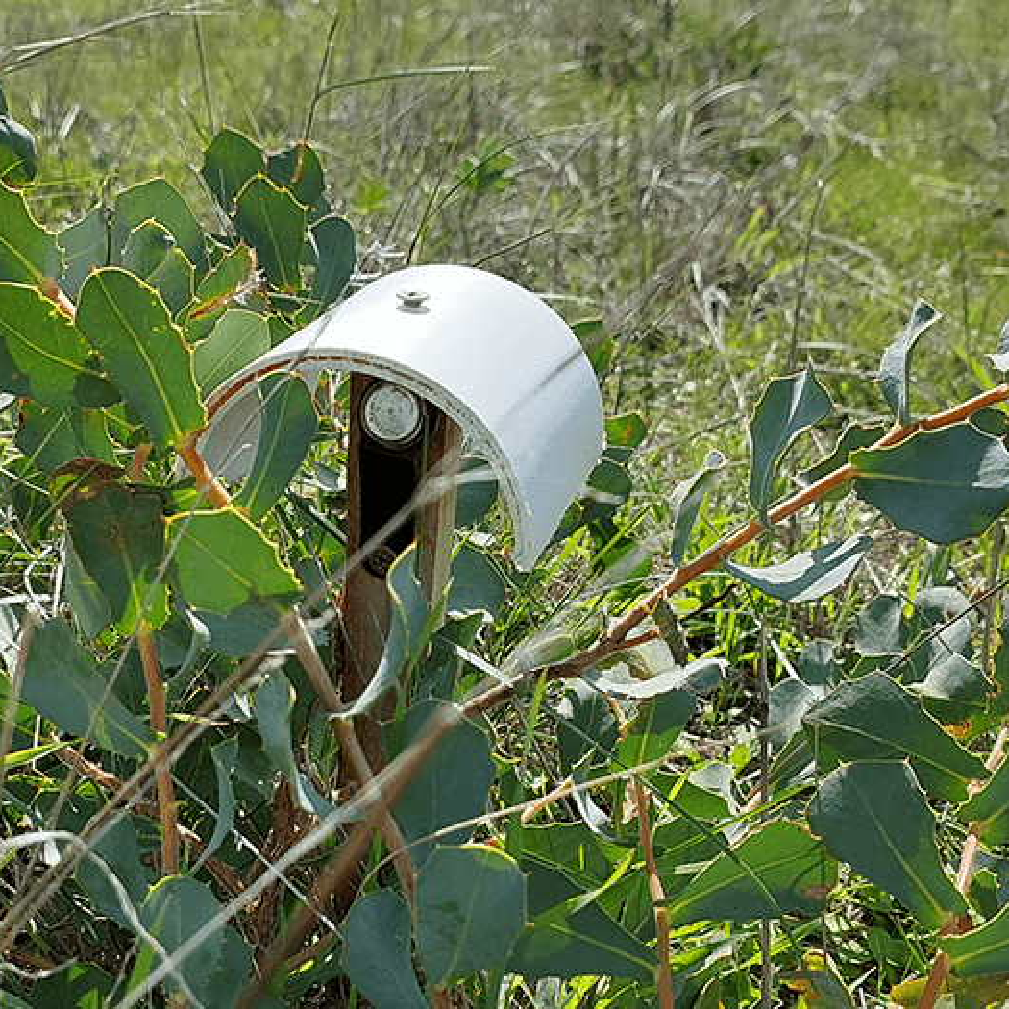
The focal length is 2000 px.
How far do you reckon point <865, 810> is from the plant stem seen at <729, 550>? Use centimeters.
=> 8.2 centimetres
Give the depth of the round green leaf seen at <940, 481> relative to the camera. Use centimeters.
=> 50.9 centimetres
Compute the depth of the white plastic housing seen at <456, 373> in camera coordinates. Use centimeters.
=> 48.9 centimetres
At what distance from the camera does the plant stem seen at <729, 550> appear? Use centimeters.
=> 52.9 centimetres
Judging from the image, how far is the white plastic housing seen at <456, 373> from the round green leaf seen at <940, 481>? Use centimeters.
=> 12.8 centimetres
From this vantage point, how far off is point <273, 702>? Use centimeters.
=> 45.3 centimetres
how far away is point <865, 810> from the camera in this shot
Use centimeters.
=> 47.9 centimetres
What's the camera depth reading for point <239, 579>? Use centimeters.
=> 46.0 centimetres
